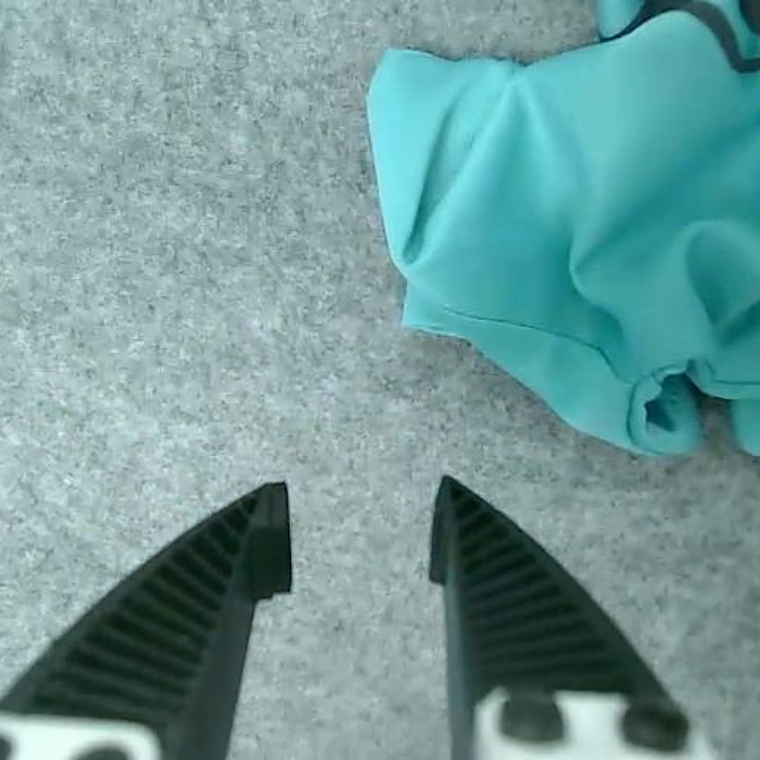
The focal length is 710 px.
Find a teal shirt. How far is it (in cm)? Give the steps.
Position in the image: (613, 212)
Opposite edges: (604, 43), (604, 439)
Size in pixels = 439 - 43 = 396 px
Real size ≈ 10.0 cm
Distance = focal length × real size / size in pixels = 710 × 10.0 / 396 = 17.9 cm
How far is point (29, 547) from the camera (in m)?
0.249
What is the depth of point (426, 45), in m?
0.213
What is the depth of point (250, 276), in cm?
22.8
